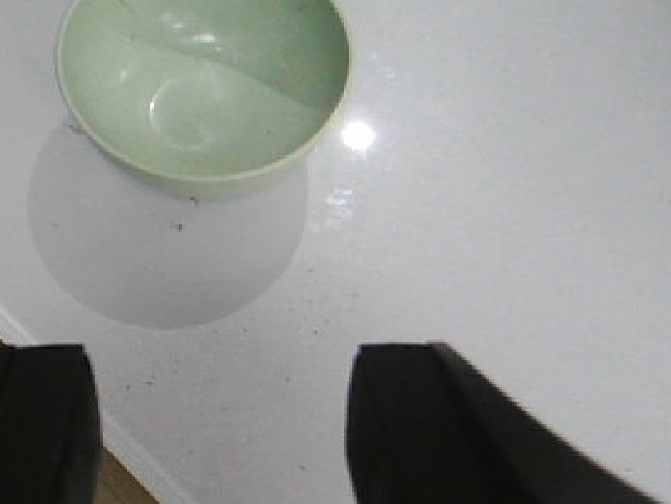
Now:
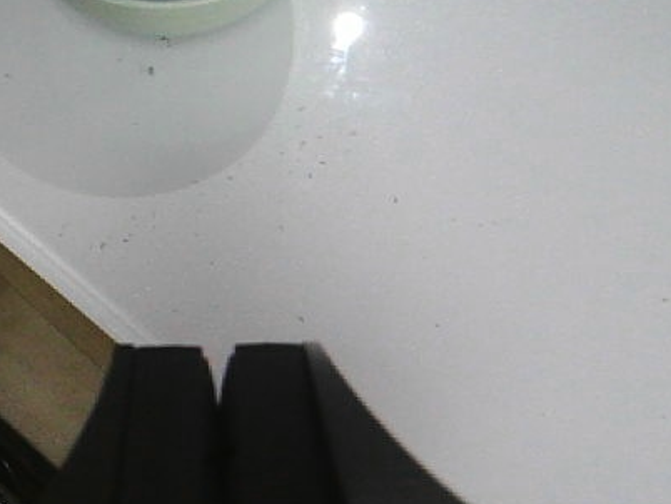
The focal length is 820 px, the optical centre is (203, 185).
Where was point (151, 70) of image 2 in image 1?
[179, 227]
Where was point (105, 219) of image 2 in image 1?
[133, 360]
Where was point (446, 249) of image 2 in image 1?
hidden
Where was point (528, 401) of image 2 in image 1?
out of view
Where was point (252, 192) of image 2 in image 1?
[264, 344]
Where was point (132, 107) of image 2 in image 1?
[162, 259]
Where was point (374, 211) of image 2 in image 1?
hidden
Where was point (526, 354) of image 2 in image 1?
out of view
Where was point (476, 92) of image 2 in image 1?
[465, 266]
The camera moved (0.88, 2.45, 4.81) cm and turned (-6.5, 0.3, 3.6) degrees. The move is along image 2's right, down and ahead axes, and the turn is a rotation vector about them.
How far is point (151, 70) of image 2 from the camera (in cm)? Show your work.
In image 1: (179, 227)
Lens distortion: small
With the camera's turn undone = (179, 227) rotated by (6.5, -0.3, -3.6) degrees = (174, 135)
Parallax in y = 135 − 70 = 65 px
Pixels from centre = 135 − 185 = -50 px
Depth = (focal length × move down − pixels from centre × move ahead) / parallax = (820 × 2.45 − (-50) × 4.81) / 65 = (2009 − (-240.5)) / 65 = 2249.5 / 65 = 34.6 cm
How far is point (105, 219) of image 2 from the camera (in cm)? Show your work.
In image 1: (133, 360)
Lens distortion: small
With the camera's turn undone = (133, 360) rotated by (6.5, -0.3, -3.6) degrees = (138, 269)
Parallax in y = 269 − 219 = 50 px
Pixels from centre = 269 − 185 = 84 px
Depth = (focal length × move down − pixels from centre × move ahead) / parallax = (820 × 2.45 − 84 × 4.81) / 50 = (2009 − 404.04) / 50 = 1604.96 / 50 = 32.1 cm
